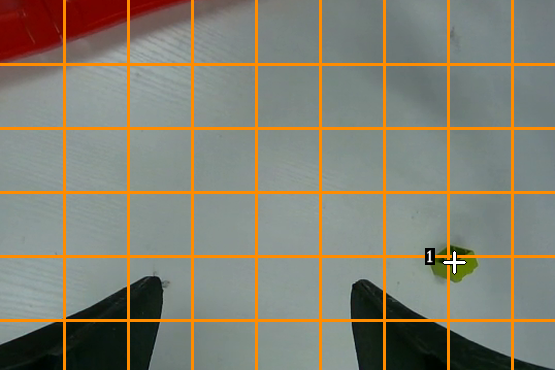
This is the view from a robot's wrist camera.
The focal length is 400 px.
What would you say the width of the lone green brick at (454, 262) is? 4.0 cm, roughly.
